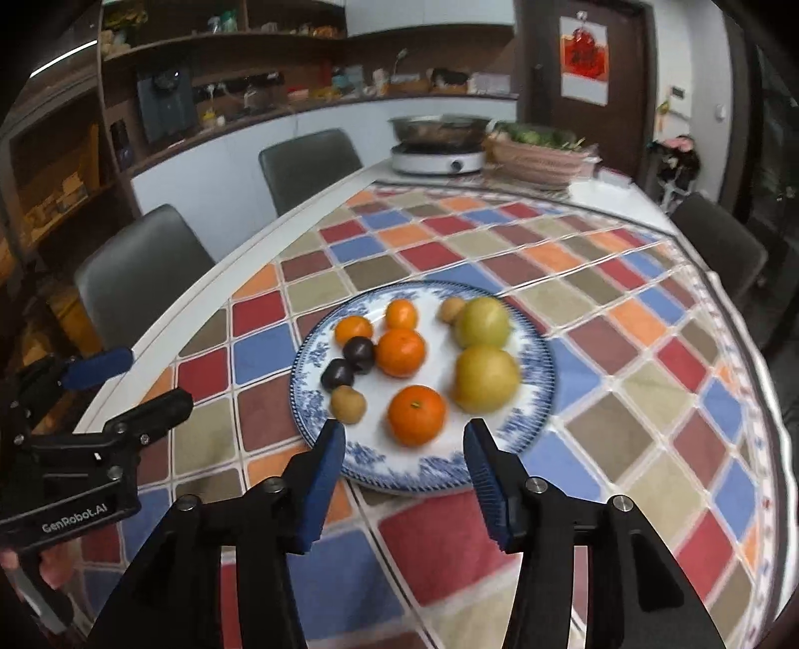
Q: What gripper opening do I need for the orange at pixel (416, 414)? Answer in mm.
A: Roughly 42 millimetres.
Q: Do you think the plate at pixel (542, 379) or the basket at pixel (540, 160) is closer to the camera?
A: The plate.
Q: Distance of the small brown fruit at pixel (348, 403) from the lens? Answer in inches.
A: Roughly 8.3 inches.
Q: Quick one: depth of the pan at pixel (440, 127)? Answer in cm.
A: Roughly 55.9 centimetres.
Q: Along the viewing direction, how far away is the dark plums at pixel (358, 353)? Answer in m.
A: Roughly 0.239 metres.
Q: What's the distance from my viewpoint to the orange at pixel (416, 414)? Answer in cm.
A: Roughly 19.0 centimetres.
